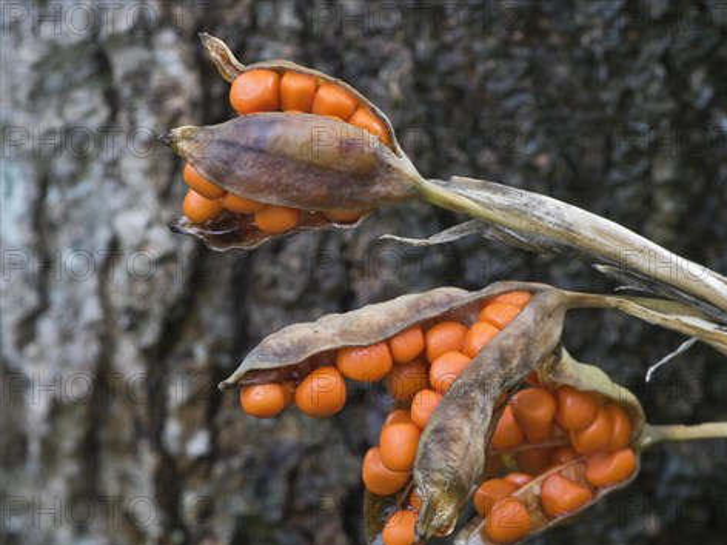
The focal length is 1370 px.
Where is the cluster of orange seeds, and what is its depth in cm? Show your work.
Pixel: (404, 381)
Edges: (253, 414), (524, 291)
Size in pixels = √((524 - 253)² + (414 - 291)²) = 298 px
Physical size ≈ 4.4 cm
Distance = focal length × physical size / size in pixels = 1370 × 4.4 / 298 = 20.2 cm
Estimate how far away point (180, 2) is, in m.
0.29
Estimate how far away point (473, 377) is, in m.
0.20
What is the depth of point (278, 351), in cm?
20.0
